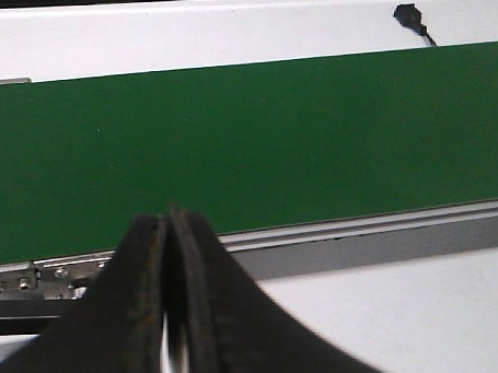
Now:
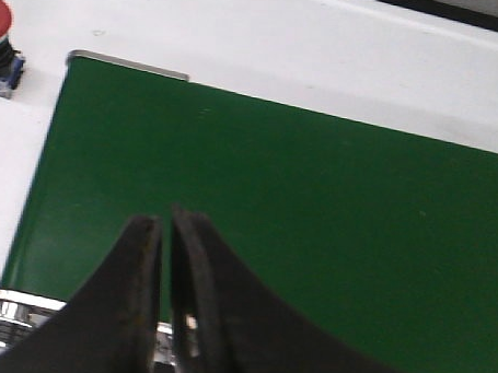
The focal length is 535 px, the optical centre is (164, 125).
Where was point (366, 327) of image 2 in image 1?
[225, 208]
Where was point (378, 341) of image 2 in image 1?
[237, 215]
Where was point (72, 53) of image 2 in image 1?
out of view
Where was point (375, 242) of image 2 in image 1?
[217, 147]
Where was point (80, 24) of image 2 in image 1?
out of view
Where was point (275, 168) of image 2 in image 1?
[121, 122]
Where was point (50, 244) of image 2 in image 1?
out of view
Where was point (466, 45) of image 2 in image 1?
[270, 10]
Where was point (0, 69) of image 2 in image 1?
out of view
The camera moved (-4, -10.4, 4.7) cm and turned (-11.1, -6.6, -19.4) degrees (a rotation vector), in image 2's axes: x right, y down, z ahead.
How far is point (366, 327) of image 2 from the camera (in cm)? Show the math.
Same point in image 1: (225, 208)
Lens distortion: small
Corrected for the turn = (225, 208) rotated by (11.1, 6.6, 19.4) degrees = (272, 132)
Parallax in y = 132 - 327 = -195 px
Pixels from centre = 132 - 125 = 7 px
Depth = (focal length · move down - pixels from centre · move ahead) / parallax = (535 · (-10.4) - 7 · 4.7) / (-195) = (-5564 - 32.9) / (-195) = -5596.9 / (-195) = 28.7 cm
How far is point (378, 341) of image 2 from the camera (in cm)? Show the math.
Same point in image 1: (237, 215)
Lens distortion: small
Corrected for the turn = (237, 215) rotated by (11.1, 6.6, 19.4) degrees = (281, 143)
Parallax in y = 143 - 341 = -198 px
Pixels from centre = 143 - 125 = 18 px
Depth = (focal length · move down - pixels from centre · move ahead) / parallax = (535 · (-10.4) - 18 · 4.7) / (-198) = (-5564 - 84.6) / (-198) = -5648.6 / (-198) = 28.5 cm
